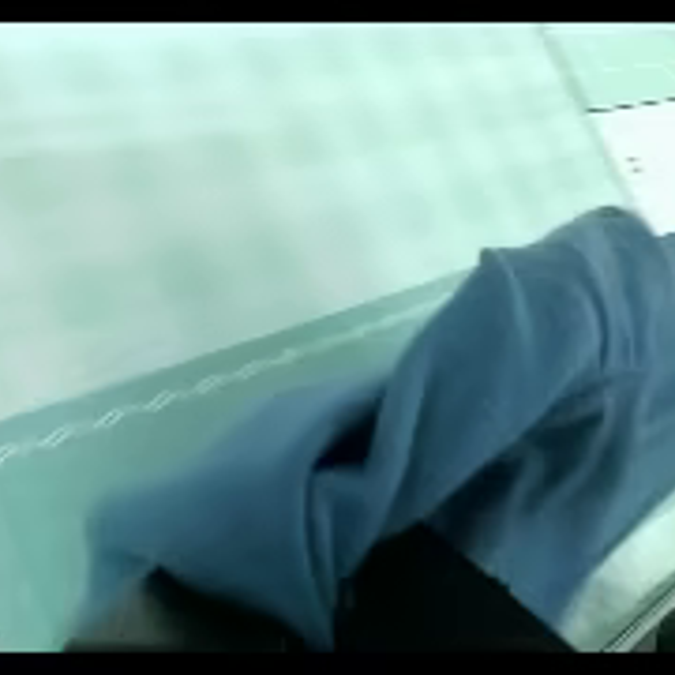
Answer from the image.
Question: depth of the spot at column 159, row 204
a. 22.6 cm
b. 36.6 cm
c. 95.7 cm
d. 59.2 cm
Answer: d.

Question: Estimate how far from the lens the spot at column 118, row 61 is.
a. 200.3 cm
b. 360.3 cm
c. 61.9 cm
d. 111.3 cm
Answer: c.

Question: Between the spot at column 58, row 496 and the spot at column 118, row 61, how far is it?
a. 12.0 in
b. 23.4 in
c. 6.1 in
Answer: a.

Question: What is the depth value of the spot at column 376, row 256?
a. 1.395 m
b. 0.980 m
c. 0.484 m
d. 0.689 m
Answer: d.

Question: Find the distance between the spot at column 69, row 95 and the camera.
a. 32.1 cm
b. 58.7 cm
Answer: b.

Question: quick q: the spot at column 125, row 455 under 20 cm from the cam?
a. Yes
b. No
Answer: b.

